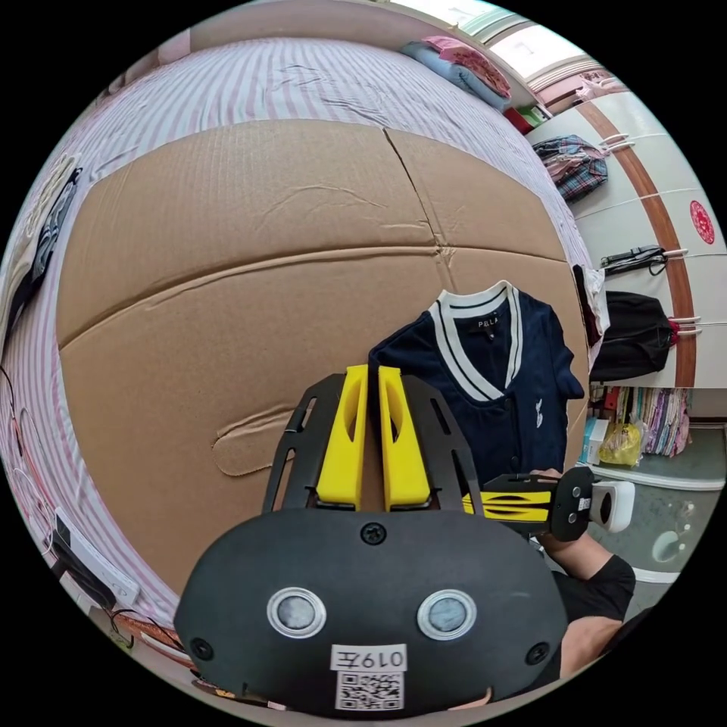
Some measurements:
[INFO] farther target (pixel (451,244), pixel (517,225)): pixel (517,225)
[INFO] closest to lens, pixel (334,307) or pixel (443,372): pixel (334,307)
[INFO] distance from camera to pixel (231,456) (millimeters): 212
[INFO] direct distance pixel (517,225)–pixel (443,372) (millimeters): 582
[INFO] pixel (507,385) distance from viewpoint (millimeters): 380
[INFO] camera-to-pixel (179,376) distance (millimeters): 191
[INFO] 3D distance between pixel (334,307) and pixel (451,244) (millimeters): 269
